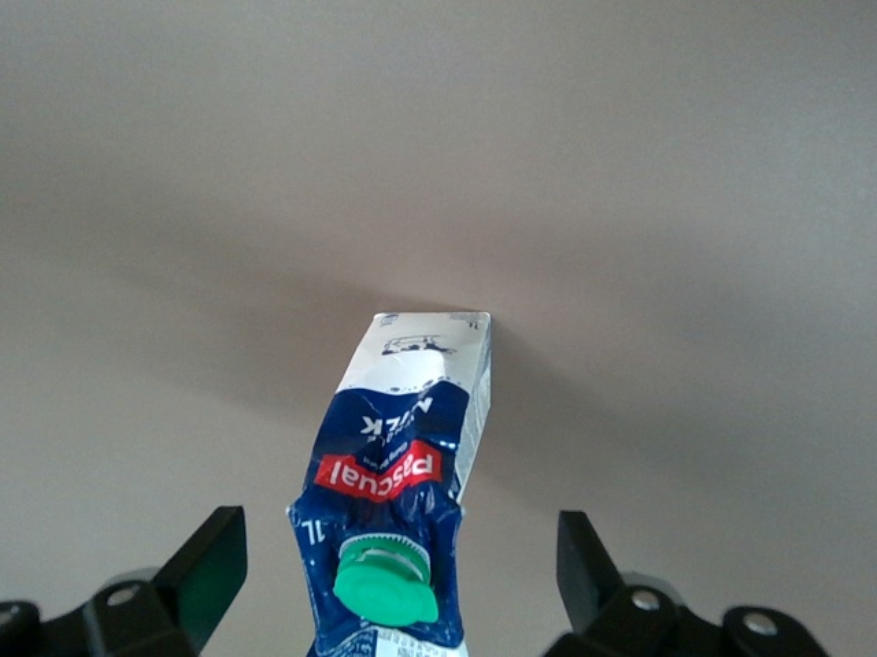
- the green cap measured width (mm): 30
